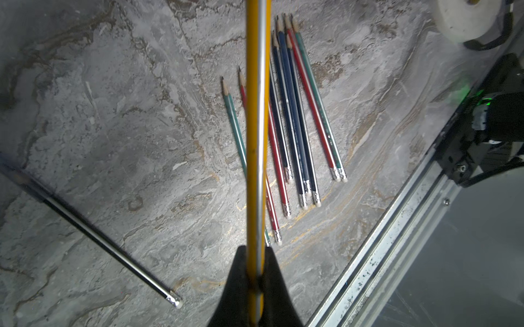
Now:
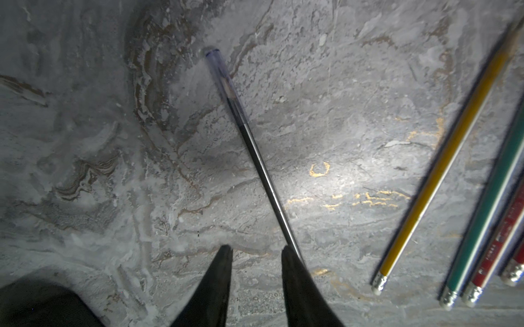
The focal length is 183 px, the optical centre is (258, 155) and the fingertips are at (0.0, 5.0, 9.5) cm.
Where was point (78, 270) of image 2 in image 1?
out of view
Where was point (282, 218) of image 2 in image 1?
[122, 259]
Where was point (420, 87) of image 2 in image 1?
[173, 128]
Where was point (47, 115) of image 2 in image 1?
out of view
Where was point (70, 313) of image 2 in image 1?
out of view
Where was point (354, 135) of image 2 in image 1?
[148, 171]
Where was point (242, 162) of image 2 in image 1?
[65, 228]
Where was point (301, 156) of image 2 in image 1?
[116, 201]
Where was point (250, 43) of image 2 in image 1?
[32, 138]
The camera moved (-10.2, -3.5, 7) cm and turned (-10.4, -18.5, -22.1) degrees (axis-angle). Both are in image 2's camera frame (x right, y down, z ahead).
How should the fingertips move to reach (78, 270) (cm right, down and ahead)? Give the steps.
In image 1: out of view, so can't triangulate
Estimated depth: about 20.4 cm
Right of the camera: about -20.0 cm
Down from the camera: about 12.1 cm
Offset = (right, down, depth) - fingertips = (-20.0, 12.1, 20.4) - (0.0, 5.0, 9.5) = (-20.0, 7.1, 10.9) cm
Is that point where the fingertips would close? no
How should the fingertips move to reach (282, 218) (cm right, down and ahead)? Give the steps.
In image 1: (122, 259)
Lens distortion: small
Without the rotation = (122, 259) rotated by (10.4, 18.5, 22.1) degrees = (186, 171)
Disparity in x = 186 - 282 = -96 px
Pixels from centre = 186 - 258 = -72 px
Depth = (focal length * move right - pixels from centre * move ahead) / disparity = (183 * (-10.2) - (-72) * 7) / (-96) = (-1866.6 - (-504)) / (-96) = -1362.6 / (-96) = 14.2 cm
Right of the camera: about 1.9 cm
Down from the camera: about 4.7 cm
Offset = (right, down, depth) - fingertips = (1.9, 4.7, 14.2) - (0.0, 5.0, 9.5) = (1.9, -0.3, 4.7) cm
Is that point where the fingertips would close? no
